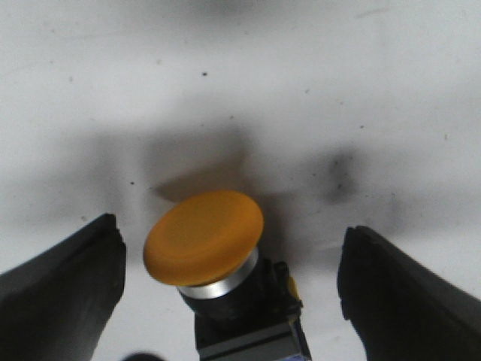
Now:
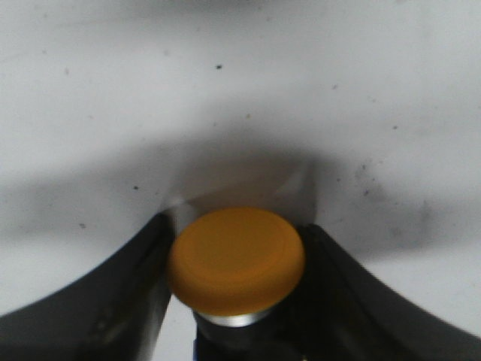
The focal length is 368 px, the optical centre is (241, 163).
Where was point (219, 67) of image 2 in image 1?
[204, 74]
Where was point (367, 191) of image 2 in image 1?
[340, 185]
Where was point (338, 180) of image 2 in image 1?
[314, 174]
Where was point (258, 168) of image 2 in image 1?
[241, 165]
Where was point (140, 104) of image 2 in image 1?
[136, 108]
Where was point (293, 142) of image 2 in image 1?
[272, 140]
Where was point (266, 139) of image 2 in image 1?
[248, 138]
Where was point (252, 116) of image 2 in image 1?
[234, 118]
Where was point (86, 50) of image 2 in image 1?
[88, 60]
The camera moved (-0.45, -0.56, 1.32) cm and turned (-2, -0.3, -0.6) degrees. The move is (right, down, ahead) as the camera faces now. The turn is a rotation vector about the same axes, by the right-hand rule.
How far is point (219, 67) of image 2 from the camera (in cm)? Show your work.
Match in image 1: (204, 74)
Lens distortion: small
Without the rotation = (204, 74) rotated by (2, 0.3, 0.6) degrees = (207, 60)
Parallax in x = 207 − 219 = -12 px
Pixels from centre = 207 − 241 = -34 px
Depth = (focal length × move right − pixels from centre × move ahead) ÷ parallax = (368 × (-0.45) − (-34) × 1.32) ÷ (-12) = (-165.6 − (-44.88)) ÷ (-12) = -120.72 ÷ (-12) = 10.1 cm
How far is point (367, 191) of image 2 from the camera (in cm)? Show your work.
Match in image 1: (340, 185)
Lens distortion: small
Without the rotation = (340, 185) rotated by (2, 0.3, 0.6) degrees = (342, 173)
Parallax in x = 342 − 367 = -25 px
Pixels from centre = 342 − 241 = 101 px
Depth = (focal length × move right − pixels from centre × move ahead) ÷ parallax = (368 × (-0.45) − 101 × 1.32) ÷ (-25) = (-165.6 − 133.32) ÷ (-25) = -298.92 ÷ (-25) = 12.0 cm
